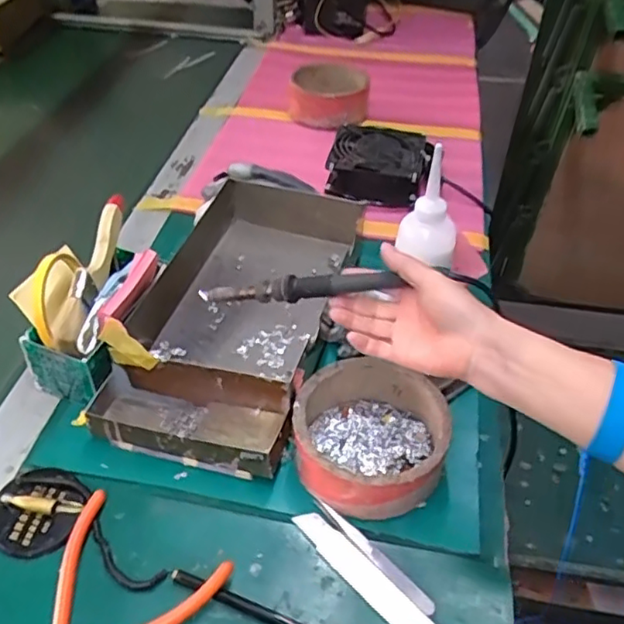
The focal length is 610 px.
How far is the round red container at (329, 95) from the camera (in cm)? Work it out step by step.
Opposite edges: (289, 95), (369, 95)
Real span across the line of sight ≈ 12.4 cm
Span in pixels = 369 - 289 = 80 px
Distance = focal length × real span / span in pixels = 610 × 12.4 / 80 = 94.5 cm
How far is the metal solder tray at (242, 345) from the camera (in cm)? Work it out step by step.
Opposite edges: (270, 186), (176, 461)
Real span across the line of sight ≈ 28.3 cm
Span in pixels = √((270 - 176)² + (461 - 186)²) = 291 px
Distance = focal length × real span / span in pixels = 610 × 28.3 / 291 = 59.3 cm
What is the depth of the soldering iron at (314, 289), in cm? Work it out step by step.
Opposite edges: (198, 293), (406, 283)
Real span across the line of sight ≈ 16.5 cm
Span in pixels = √((406 - 198)² + (293 - 283)²) = 208 px
Distance = focal length × real span / span in pixels = 610 × 16.5 / 208 = 48.4 cm
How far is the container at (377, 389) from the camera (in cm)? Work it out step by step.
Opposite edges: (371, 357), (371, 520)
Real span across the line of sight ≈ 13.3 cm
Span in pixels = 520 - 357 = 163 px
Distance = focal length × real span / span in pixels = 610 × 13.3 / 163 = 49.8 cm
